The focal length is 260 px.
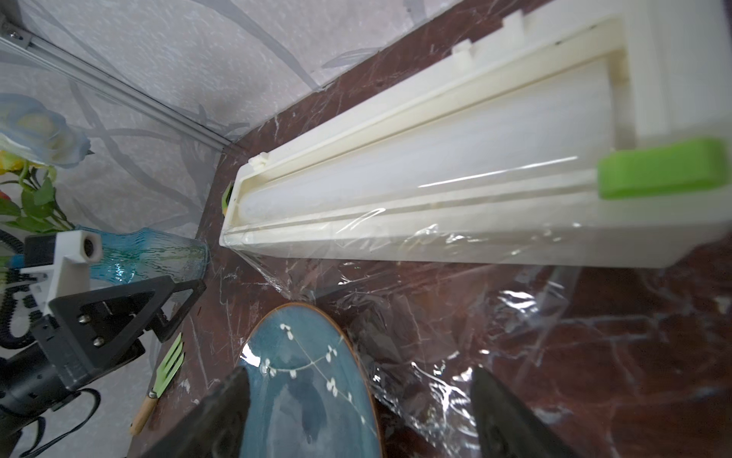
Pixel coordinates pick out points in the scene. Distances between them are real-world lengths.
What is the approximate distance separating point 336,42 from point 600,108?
35.5 centimetres

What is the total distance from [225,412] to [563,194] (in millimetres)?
124

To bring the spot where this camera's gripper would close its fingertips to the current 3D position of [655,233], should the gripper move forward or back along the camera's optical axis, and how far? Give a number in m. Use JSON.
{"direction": "back", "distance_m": 0.021}

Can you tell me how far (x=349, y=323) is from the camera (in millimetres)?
232

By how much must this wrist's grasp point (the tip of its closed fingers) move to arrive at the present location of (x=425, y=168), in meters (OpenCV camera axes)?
(0.036, -0.082, 0.045)

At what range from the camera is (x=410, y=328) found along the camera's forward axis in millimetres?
192

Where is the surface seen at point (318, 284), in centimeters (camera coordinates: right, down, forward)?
(-4.2, 5.4, 27.5)

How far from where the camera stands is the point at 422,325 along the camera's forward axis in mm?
186

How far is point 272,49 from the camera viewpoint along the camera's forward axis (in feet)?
1.295

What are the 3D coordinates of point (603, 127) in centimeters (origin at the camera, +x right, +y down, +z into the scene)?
(8.9, -3.4, 9.2)

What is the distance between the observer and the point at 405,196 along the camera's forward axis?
143 mm

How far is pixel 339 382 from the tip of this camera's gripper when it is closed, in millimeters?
128

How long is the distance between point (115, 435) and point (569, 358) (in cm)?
85.7

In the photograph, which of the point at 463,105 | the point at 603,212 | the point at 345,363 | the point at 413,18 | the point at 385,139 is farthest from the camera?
the point at 413,18

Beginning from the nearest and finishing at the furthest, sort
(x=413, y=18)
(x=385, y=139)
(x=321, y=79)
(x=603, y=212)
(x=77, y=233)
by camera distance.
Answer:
(x=603, y=212), (x=385, y=139), (x=77, y=233), (x=413, y=18), (x=321, y=79)

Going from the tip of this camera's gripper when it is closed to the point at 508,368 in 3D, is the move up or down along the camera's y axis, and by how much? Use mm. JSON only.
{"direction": "down", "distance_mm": 22}

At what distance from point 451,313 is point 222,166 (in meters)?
0.641

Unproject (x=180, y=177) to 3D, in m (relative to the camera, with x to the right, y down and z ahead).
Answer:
(-0.446, -0.124, 0.648)

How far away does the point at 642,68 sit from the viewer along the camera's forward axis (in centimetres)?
7.9

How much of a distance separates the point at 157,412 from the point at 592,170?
0.706 m

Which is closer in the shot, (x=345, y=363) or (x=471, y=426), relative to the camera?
(x=471, y=426)

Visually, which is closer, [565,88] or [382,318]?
[565,88]

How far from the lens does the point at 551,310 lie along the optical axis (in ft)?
0.457

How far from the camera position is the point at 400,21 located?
31.1 cm

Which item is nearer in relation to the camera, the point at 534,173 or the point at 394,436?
the point at 534,173

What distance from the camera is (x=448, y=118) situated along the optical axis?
0.453ft

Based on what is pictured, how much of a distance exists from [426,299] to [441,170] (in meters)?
0.095
